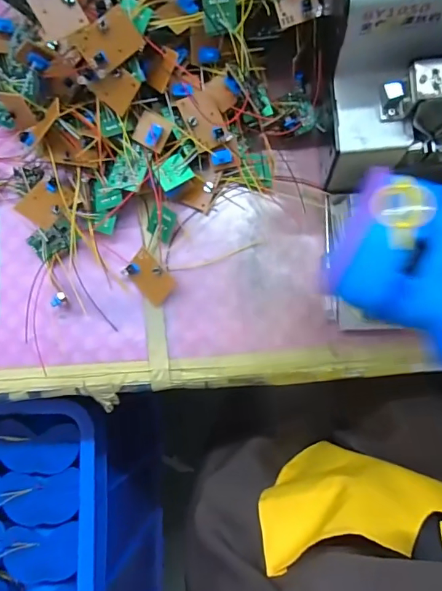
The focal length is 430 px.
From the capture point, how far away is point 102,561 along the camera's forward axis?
0.506m

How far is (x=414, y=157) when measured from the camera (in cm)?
30.1

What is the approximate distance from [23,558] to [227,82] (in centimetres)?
54.3

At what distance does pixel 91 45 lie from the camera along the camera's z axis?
0.307 metres

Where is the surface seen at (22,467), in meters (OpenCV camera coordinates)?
(-0.230, 0.198, 0.492)

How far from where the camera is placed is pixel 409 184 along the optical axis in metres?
0.227

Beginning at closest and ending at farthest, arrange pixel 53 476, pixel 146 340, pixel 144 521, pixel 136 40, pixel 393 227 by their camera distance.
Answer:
1. pixel 393 227
2. pixel 136 40
3. pixel 146 340
4. pixel 53 476
5. pixel 144 521

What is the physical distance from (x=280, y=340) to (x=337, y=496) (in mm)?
143

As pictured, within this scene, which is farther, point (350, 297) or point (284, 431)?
point (284, 431)

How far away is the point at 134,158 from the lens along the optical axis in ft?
1.123

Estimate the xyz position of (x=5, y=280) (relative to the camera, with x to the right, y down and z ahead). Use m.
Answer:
(-0.193, -0.014, 0.378)

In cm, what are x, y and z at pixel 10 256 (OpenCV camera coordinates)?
(-18.9, -3.5, 37.9)

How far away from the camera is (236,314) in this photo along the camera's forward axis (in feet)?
1.164

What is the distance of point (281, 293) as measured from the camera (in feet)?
1.166

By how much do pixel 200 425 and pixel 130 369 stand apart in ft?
0.822

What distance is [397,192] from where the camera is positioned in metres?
0.227

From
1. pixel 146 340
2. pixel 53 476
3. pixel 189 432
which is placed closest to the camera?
pixel 146 340

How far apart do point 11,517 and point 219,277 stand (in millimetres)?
384

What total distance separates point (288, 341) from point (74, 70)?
28.5cm

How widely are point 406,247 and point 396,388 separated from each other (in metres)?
0.238

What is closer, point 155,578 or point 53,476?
point 53,476

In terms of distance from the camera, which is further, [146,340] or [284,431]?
[284,431]

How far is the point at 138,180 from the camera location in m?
0.344
